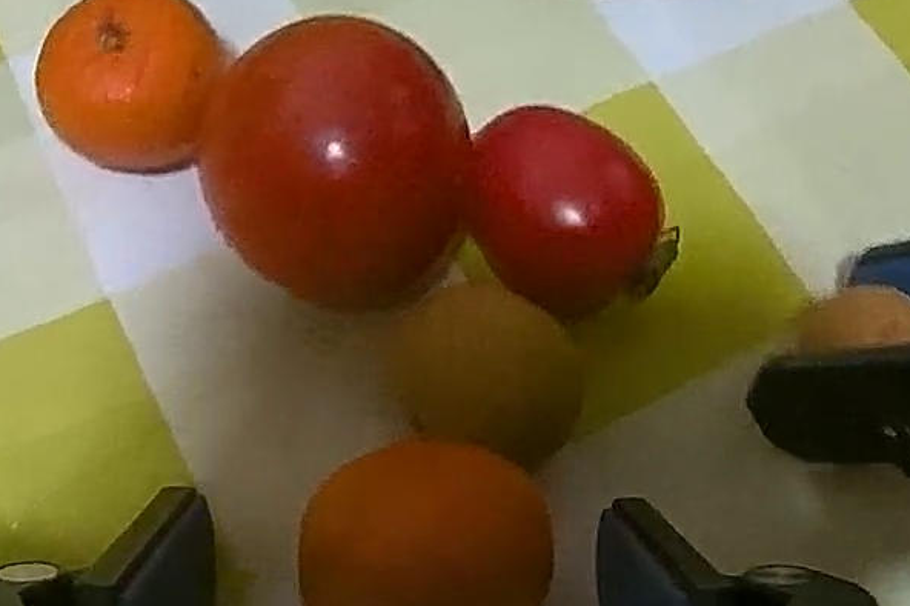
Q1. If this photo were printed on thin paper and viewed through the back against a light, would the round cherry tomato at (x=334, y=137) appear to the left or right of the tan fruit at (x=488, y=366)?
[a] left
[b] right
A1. b

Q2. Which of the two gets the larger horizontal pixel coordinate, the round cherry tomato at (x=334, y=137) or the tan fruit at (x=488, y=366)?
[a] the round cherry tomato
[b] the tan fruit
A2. b

